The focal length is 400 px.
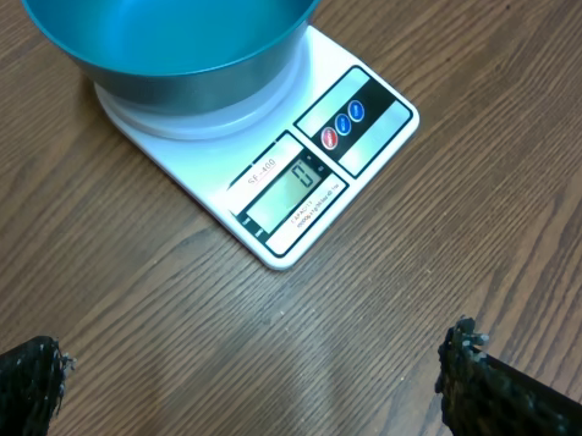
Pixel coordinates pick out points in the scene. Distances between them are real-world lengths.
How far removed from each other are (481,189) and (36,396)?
282 mm

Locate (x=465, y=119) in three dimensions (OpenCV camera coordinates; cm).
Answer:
(12.7, -7.3, 30.3)

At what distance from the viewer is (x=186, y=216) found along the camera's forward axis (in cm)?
26.3

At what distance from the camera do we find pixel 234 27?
0.879ft

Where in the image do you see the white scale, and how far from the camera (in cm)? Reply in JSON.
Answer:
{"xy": [294, 182], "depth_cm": 25.6}

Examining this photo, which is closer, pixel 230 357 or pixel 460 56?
pixel 230 357

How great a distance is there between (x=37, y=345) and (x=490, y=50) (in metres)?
0.359

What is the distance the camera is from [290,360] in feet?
0.784

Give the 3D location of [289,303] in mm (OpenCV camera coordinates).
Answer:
(-2, 54, 250)

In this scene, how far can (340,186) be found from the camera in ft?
0.856

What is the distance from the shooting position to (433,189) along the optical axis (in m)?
0.282

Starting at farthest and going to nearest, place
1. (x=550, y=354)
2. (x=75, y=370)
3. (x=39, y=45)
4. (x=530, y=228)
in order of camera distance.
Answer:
(x=39, y=45), (x=530, y=228), (x=550, y=354), (x=75, y=370)

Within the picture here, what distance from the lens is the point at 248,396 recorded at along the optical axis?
0.231 metres

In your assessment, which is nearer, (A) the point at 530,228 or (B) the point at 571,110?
(A) the point at 530,228

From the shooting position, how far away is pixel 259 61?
0.638 ft

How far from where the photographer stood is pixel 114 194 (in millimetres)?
264

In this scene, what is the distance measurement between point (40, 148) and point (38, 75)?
6.6 cm

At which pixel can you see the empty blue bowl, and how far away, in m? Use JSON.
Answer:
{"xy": [169, 42], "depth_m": 0.260}

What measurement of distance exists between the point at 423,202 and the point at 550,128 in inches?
4.55
